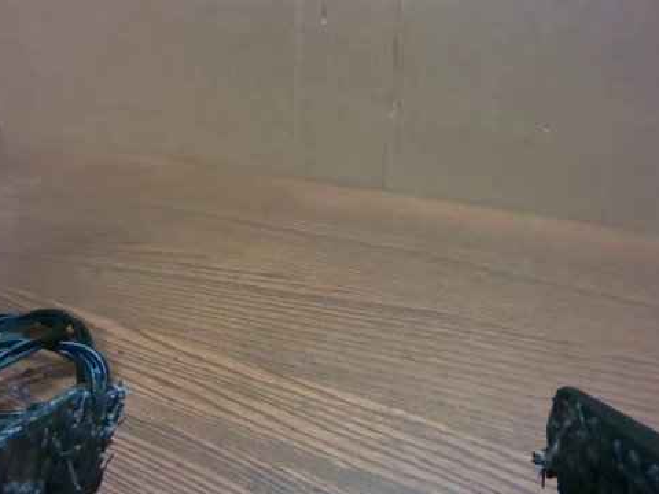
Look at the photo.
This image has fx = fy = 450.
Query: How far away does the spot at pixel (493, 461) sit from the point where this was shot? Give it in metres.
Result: 0.273 metres
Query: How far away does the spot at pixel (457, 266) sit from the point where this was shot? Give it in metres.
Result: 0.468 metres
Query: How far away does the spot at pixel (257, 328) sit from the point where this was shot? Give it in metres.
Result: 0.380 metres
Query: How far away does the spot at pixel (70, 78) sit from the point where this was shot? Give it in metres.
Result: 0.783 metres
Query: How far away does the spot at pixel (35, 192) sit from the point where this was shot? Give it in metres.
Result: 0.632 metres
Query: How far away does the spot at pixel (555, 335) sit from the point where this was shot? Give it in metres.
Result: 0.373 metres
